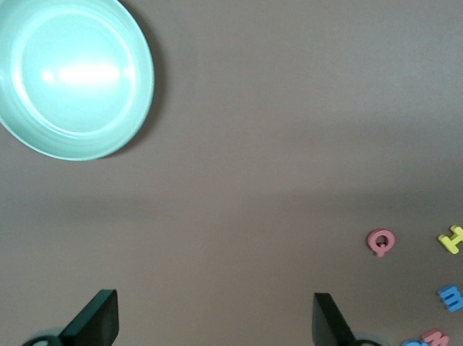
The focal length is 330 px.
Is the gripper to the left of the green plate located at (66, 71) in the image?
Nope.
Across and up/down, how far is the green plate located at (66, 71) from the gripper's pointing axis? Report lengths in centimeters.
It's 19.2 centimeters to the left and 17.5 centimeters up.
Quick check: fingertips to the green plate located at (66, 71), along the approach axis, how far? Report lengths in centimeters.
24.1 centimeters along the approach axis.
